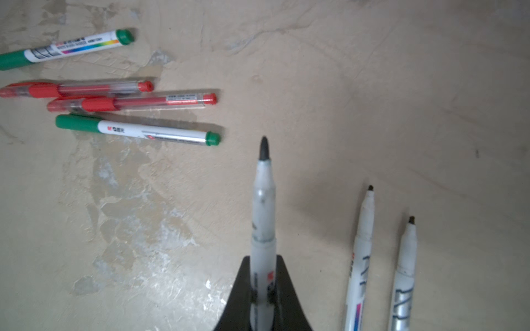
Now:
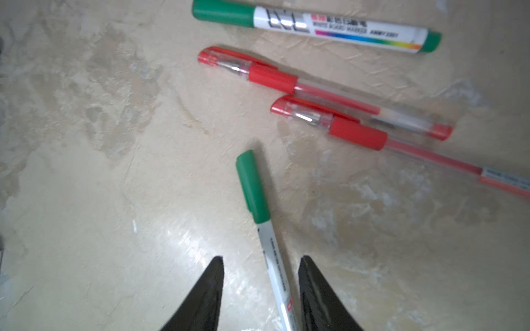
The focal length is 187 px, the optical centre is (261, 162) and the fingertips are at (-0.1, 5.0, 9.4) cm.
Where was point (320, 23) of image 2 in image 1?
[61, 46]
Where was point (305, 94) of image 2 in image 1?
[67, 93]
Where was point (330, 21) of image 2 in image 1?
[65, 43]
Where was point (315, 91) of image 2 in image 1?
[73, 88]
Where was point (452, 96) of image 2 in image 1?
[153, 61]
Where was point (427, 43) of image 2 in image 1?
[120, 37]
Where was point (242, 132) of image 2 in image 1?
[44, 133]
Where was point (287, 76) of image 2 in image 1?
[53, 85]
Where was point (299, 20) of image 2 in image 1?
[50, 49]
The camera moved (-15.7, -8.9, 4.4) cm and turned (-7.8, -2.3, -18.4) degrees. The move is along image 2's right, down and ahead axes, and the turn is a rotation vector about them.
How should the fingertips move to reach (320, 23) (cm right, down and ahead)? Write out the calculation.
Same point in image 1: (61, 46)
Lens distortion: small
With the camera's turn undone = (61, 46) rotated by (7.8, 2.3, 18.4) degrees = (107, -51)
Parallax in x = 107 − 320 = -213 px
Pixels from centre = 107 − 261 = -154 px
Depth = (focal length × move right − pixels from centre × move ahead) ÷ parallax = (187 × (-15.7) − (-154) × 4.4) ÷ (-213) = (-2935.9 − (-677.6)) ÷ (-213) = -2258.3 ÷ (-213) = 10.6 cm
Right of the camera ≈ 3.3 cm
Down from the camera ≈ -7.4 cm
Offset = (right, down, depth) − fingertips = (3.3, -7.4, 10.6) − (-0.1, 5.0, 9.4) = (3.4, -12.4, 1.2) cm
Would closing now pinch that exact spot? no
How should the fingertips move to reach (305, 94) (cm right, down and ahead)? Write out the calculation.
Same point in image 1: (67, 93)
Lens distortion: small
With the camera's turn undone = (67, 93) rotated by (7.8, 2.3, 18.4) degrees = (103, 5)
Parallax in x = 103 − 305 = -202 px
Pixels from centre = 103 − 261 = -158 px
Depth = (focal length × move right − pixels from centre × move ahead) ÷ parallax = (187 × (-15.7) − (-158) × 4.4) ÷ (-202) = (-2935.9 − (-695.2)) ÷ (-202) = -2240.7 ÷ (-202) = 11.1 cm
Right of the camera ≈ 2.6 cm
Down from the camera ≈ -3.8 cm
Offset = (right, down, depth) − fingertips = (2.6, -3.8, 11.1) − (-0.1, 5.0, 9.4) = (2.7, -8.8, 1.7) cm
Would closing now pinch that exact spot? no
